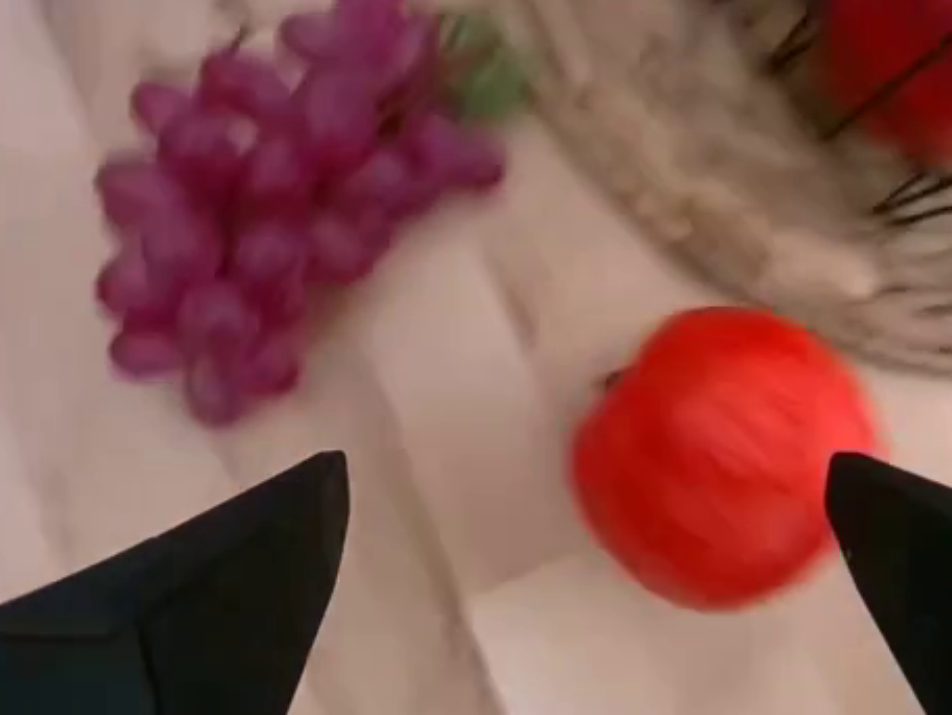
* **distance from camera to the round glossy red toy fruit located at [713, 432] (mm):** 139
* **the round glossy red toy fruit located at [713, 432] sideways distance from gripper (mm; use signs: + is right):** 26
